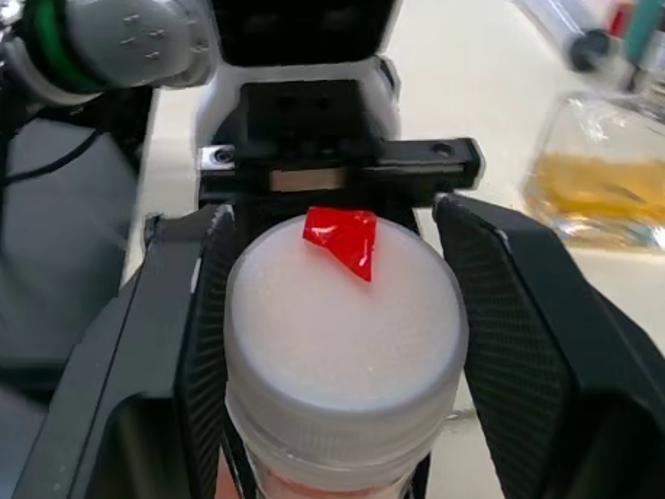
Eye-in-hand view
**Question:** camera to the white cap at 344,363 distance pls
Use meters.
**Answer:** 0.080

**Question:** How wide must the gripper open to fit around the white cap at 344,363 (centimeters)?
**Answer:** 3.4

